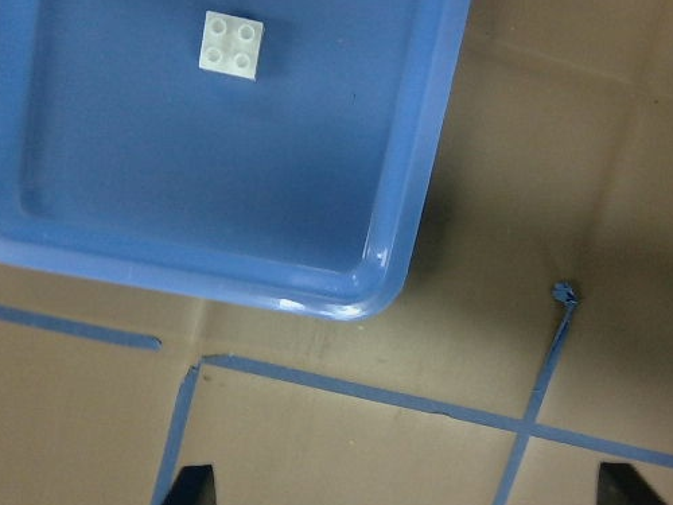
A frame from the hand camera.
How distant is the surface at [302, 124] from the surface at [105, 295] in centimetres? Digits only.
16.7
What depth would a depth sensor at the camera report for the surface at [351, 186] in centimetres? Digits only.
40.2
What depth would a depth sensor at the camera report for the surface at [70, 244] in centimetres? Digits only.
37.7
